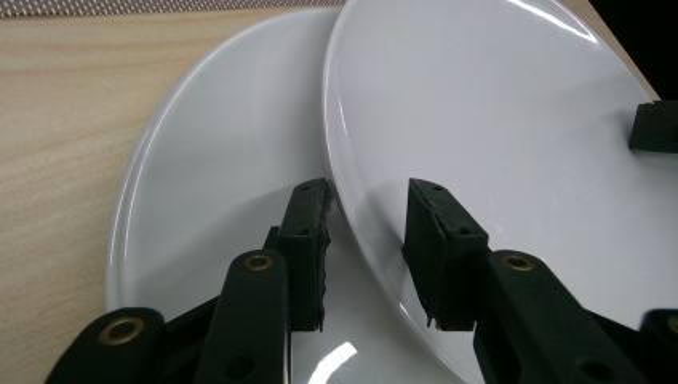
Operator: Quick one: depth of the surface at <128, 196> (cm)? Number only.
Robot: 10.3
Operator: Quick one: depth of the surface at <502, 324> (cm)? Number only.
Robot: 6.2
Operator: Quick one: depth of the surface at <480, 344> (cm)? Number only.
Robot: 7.2
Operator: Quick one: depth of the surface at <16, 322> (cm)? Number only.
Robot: 8.6
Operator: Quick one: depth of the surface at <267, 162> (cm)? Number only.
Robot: 10.7
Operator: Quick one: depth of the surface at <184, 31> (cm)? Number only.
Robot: 13.7
